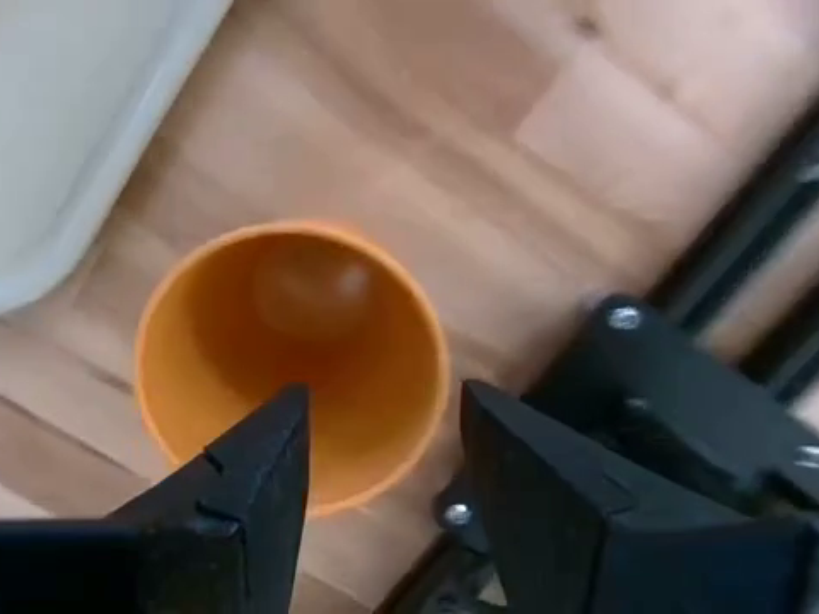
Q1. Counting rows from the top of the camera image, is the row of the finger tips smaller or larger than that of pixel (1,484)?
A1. Smaller.

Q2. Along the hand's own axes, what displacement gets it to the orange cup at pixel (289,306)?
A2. 0.032 m left, 0.027 m down and 0.128 m forward.

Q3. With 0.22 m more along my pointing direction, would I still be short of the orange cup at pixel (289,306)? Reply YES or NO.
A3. NO.

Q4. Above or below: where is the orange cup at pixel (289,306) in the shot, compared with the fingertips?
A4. Above.

